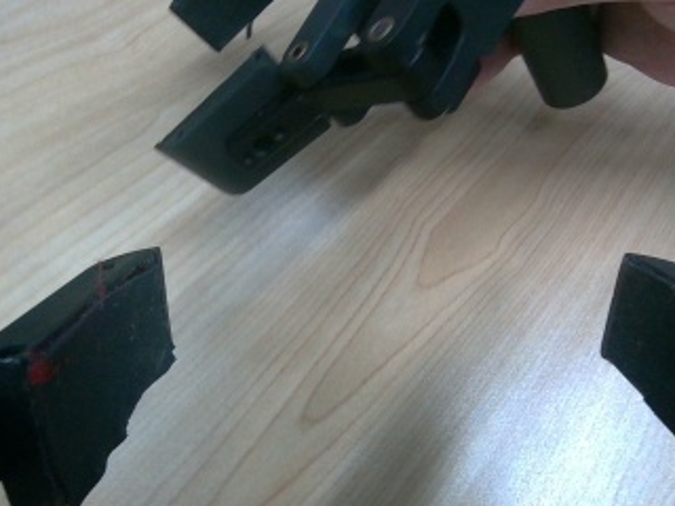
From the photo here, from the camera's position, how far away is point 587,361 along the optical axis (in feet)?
0.482

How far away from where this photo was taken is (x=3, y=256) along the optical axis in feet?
0.521

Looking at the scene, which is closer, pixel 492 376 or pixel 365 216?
pixel 492 376

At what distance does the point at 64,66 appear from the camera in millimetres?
208

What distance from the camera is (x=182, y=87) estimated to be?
203 mm

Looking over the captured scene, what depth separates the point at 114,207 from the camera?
170 mm

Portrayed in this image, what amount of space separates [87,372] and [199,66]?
0.594 ft

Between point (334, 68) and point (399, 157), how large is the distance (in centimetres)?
9.5

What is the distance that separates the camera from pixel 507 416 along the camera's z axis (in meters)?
0.138

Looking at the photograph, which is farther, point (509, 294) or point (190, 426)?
point (509, 294)

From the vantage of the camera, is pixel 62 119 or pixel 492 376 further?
pixel 62 119

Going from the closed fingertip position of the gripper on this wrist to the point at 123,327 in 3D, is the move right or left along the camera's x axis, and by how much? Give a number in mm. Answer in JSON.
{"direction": "left", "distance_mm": 45}

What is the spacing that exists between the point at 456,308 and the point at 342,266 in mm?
42

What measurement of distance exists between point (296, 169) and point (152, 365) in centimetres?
11.5

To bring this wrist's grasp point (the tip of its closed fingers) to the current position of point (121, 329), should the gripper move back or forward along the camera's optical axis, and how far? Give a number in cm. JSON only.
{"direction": "back", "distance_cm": 4.1}

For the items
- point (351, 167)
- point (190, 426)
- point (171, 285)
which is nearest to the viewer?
point (190, 426)

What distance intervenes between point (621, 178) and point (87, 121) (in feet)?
0.732

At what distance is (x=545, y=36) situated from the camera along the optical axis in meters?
0.143

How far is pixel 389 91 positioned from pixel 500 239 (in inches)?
3.86

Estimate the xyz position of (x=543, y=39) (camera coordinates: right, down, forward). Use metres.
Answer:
(0.066, -0.068, 0.144)

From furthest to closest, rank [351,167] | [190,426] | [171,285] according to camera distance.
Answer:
1. [351,167]
2. [171,285]
3. [190,426]

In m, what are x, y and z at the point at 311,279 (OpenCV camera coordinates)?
(-0.009, 0.009, 0.158)

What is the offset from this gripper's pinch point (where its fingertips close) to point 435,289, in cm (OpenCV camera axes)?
(2.3, 0.5, 4.5)

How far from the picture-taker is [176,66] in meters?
0.211

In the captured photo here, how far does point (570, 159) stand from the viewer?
19.1 cm

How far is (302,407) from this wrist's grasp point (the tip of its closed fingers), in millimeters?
50

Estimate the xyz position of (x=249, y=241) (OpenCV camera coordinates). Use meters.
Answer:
(-0.031, -0.004, 0.165)
